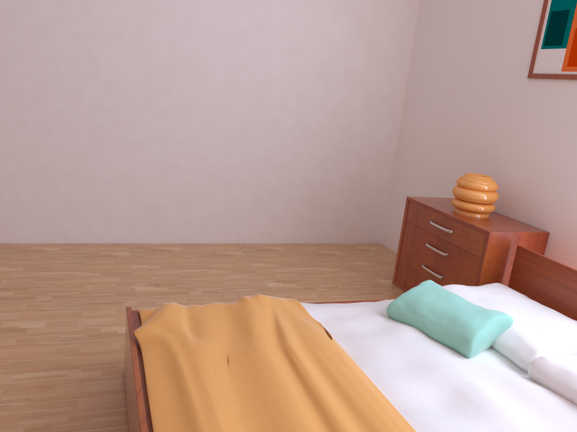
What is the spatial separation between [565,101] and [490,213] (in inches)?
30.2

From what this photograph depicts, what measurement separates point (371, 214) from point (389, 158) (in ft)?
1.63

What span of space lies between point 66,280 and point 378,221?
255 cm

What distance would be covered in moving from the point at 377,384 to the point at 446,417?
0.24m

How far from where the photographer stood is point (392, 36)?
4.07 meters

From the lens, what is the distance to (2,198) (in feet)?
11.3

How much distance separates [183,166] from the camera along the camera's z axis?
12.4 ft

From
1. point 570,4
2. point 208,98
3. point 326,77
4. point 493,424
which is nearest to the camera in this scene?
point 493,424

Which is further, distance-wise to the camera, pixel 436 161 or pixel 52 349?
pixel 436 161

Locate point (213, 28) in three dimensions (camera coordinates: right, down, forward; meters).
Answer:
(-0.52, -1.30, 3.61)

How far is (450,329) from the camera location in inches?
80.9

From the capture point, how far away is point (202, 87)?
3688mm

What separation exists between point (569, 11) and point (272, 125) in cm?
204

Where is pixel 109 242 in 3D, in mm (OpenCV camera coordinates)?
(-1297, 195, 3760)

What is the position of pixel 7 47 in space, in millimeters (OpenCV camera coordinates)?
(-1742, -1046, 3235)

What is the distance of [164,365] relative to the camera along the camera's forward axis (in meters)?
1.70

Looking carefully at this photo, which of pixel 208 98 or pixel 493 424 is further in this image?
pixel 208 98

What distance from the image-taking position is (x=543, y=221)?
2.89 metres

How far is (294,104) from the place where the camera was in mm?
3948

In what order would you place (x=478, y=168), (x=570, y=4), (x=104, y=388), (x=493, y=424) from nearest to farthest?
(x=493, y=424) → (x=104, y=388) → (x=570, y=4) → (x=478, y=168)

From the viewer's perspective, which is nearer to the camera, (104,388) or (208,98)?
(104,388)

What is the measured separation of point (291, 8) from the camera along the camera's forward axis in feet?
12.3

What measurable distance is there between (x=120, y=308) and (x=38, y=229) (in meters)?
1.23
